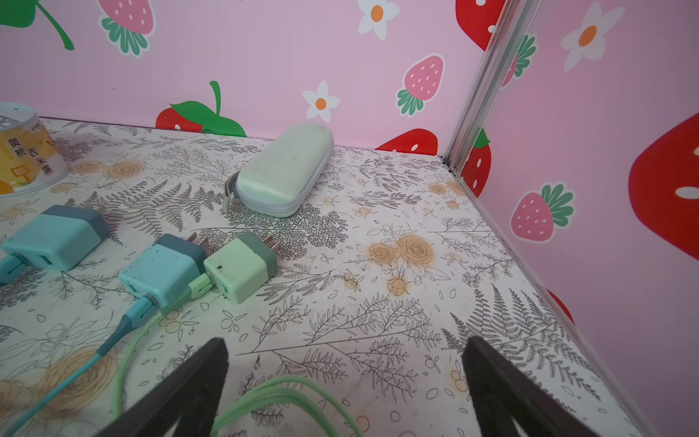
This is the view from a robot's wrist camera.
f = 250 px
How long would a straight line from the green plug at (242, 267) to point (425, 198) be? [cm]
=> Approx. 25.9 cm.
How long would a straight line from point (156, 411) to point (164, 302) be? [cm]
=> Approx. 14.4 cm.
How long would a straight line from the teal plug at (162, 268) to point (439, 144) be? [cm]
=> Approx. 48.4 cm.
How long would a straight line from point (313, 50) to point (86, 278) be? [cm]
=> Approx. 37.7 cm.
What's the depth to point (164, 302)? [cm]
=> Approx. 17.8 cm.
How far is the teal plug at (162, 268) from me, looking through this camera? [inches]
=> Approx. 7.3 in.
